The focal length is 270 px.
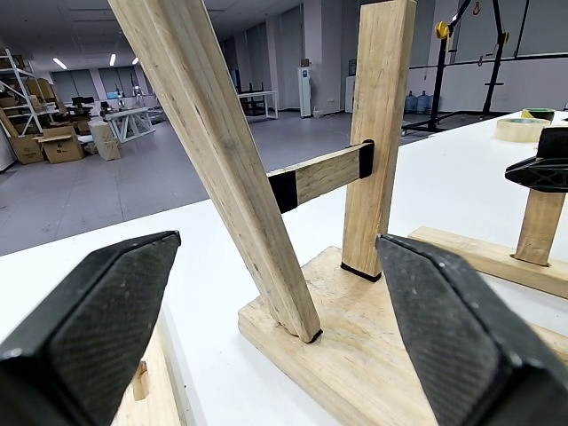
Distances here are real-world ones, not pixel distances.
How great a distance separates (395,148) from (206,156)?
161 mm

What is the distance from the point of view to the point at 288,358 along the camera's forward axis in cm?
18.5

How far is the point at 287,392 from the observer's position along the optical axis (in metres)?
0.187

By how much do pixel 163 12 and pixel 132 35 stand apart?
0.078 feet

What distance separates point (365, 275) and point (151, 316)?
0.209 meters

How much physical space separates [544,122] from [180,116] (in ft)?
3.193

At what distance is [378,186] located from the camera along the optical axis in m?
0.224

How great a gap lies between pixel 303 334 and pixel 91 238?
37.9 centimetres

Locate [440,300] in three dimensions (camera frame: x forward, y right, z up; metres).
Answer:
(0.060, 0.035, -0.016)

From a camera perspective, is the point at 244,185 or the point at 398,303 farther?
the point at 244,185

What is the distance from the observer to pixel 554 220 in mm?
232

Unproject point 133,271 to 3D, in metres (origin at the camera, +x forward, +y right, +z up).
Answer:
(0.070, -0.039, -0.011)

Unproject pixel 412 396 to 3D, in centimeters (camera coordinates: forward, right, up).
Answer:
(15.5, 7.4, -9.7)

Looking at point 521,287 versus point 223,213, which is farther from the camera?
point 521,287

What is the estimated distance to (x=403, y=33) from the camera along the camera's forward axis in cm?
17.9

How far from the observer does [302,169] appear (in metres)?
0.166

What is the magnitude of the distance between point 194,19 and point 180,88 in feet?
0.077

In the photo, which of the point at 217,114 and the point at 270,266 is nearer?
the point at 217,114

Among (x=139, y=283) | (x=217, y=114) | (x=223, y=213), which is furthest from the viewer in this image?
(x=223, y=213)

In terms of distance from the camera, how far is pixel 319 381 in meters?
0.169

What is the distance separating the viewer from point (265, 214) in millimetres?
137

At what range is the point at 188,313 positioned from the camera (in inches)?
10.21

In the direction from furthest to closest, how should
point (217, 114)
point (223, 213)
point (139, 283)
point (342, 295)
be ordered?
1. point (342, 295)
2. point (223, 213)
3. point (217, 114)
4. point (139, 283)
